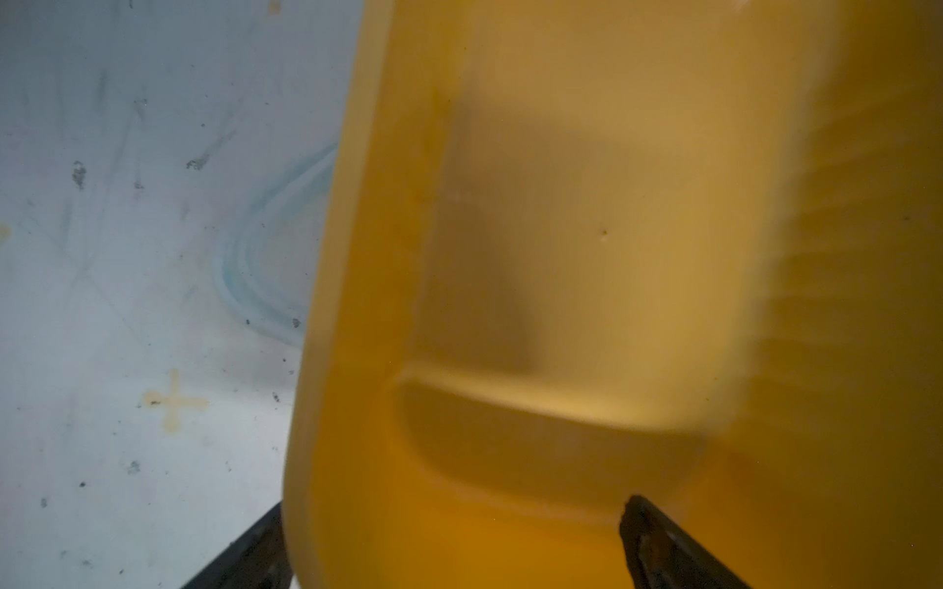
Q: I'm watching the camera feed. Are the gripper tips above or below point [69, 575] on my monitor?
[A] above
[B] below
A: [A]
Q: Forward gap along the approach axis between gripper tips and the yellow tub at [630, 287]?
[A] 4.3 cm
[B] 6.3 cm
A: [B]
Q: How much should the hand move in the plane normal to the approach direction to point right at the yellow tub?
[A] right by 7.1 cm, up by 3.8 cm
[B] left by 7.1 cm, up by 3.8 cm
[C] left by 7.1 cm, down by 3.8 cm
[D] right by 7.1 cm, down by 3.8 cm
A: [A]
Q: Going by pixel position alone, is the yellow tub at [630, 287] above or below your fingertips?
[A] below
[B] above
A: [B]
